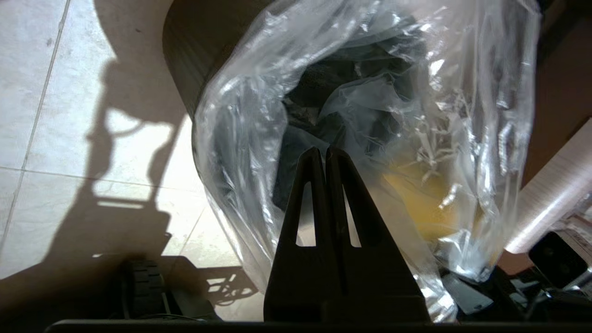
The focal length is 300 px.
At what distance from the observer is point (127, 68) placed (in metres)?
0.439

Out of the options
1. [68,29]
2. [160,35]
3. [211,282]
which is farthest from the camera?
[211,282]

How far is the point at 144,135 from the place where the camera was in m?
0.507

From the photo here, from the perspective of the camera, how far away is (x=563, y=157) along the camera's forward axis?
0.574m

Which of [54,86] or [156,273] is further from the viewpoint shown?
[156,273]

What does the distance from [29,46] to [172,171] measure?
0.271 metres

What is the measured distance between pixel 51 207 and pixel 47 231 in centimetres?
5.2

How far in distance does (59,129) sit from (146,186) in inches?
6.58

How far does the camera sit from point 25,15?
0.355m

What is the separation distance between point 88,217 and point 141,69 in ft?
0.944

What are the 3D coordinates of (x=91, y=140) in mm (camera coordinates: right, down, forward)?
(-313, -50, 468)

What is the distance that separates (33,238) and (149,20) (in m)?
0.414

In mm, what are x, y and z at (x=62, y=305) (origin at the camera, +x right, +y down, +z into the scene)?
(-462, 266, 608)

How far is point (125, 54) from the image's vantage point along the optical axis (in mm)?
428

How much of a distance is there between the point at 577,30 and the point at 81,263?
1.370 metres

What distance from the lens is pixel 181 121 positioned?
0.527 m

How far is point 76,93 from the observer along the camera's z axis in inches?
16.65

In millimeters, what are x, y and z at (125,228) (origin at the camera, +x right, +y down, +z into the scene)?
(-328, 108, 591)

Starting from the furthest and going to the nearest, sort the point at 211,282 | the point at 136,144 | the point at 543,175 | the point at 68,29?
1. the point at 211,282
2. the point at 543,175
3. the point at 136,144
4. the point at 68,29

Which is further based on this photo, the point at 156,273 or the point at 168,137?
the point at 156,273

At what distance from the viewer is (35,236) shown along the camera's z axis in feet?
1.684

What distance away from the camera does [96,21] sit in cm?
39.1

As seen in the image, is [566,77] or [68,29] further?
[566,77]
